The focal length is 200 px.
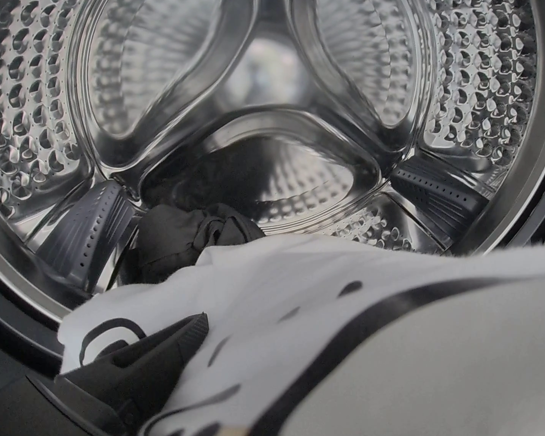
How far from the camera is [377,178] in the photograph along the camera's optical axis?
0.766 ft

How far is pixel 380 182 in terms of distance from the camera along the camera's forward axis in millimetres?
237

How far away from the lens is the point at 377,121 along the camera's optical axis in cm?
18.4

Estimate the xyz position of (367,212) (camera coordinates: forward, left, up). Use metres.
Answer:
(0.263, -0.135, 0.008)

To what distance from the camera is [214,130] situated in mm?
178

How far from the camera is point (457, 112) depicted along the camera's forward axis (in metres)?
0.168

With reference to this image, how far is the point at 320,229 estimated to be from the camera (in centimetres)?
27.6

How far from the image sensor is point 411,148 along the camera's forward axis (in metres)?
0.208

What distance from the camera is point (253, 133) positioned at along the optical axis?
184mm

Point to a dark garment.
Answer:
(188,234)
